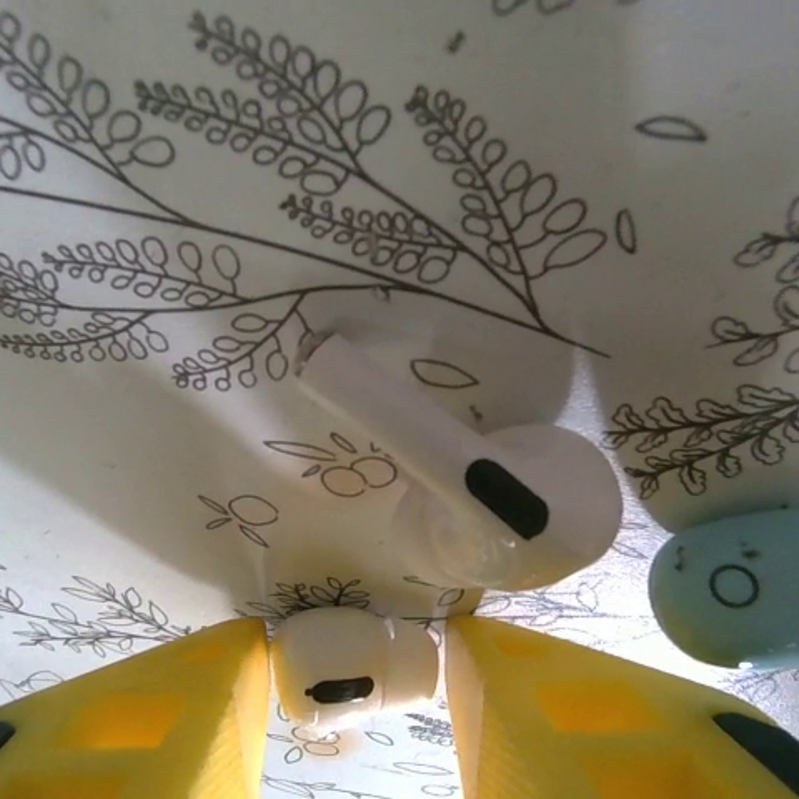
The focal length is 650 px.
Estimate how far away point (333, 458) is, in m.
0.071
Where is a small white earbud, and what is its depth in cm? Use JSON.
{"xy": [355, 668], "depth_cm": 8.4}
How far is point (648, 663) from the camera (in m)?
0.092
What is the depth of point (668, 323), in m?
0.056
